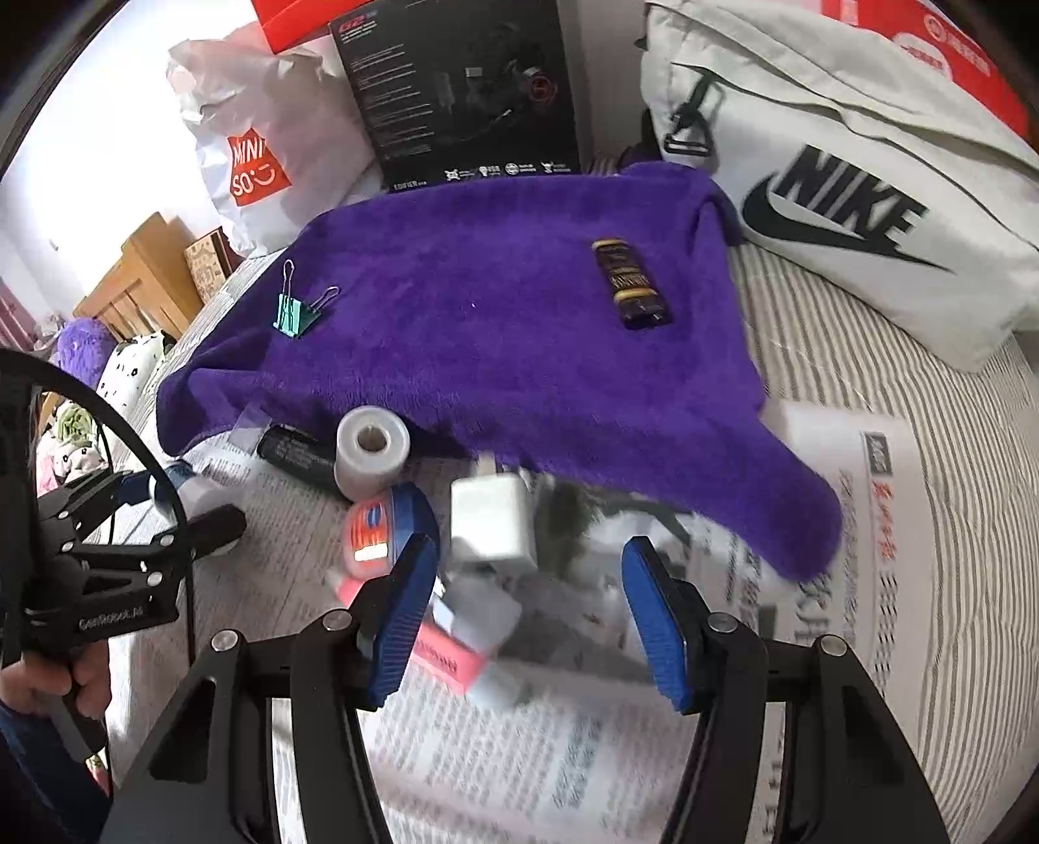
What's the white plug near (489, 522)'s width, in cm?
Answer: 2.8 cm
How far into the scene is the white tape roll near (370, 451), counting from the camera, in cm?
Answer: It's 14.6 cm away.
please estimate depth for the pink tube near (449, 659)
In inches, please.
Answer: 4.5 in or so.
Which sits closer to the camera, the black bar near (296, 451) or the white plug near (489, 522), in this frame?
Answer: It's the white plug.
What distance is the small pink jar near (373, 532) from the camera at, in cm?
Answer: The camera is 13.5 cm from the small pink jar near (373, 532).
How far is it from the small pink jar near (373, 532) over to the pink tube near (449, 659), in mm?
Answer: roughly 53 mm
